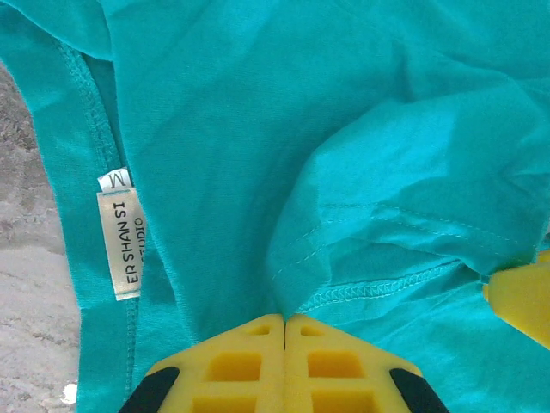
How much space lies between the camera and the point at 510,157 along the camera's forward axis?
0.13 metres

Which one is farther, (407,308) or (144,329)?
(407,308)

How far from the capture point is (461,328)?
0.16 meters

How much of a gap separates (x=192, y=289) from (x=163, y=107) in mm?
60

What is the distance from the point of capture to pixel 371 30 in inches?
5.12

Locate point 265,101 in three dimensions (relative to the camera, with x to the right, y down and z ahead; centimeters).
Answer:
(-0.5, -3.7, 11.7)

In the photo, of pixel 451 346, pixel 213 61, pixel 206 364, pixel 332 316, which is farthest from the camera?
pixel 451 346

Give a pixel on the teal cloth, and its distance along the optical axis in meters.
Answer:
[369, 172], 0.121 meters

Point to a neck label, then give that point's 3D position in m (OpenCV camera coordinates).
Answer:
(121, 242), at (-0.057, 0.013, 0.120)

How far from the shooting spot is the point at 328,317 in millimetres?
136

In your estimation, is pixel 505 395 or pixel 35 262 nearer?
pixel 35 262

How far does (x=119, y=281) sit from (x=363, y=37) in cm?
12.9

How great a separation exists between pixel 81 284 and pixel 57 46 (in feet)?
0.26

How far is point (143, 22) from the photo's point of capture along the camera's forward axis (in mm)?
106

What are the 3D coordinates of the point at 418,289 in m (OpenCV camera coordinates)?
(0.060, 0.035, 0.143)

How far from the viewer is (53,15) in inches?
4.04

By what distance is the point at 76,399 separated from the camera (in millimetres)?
119

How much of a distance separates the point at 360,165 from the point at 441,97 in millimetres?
42

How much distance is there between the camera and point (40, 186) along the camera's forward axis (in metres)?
0.11
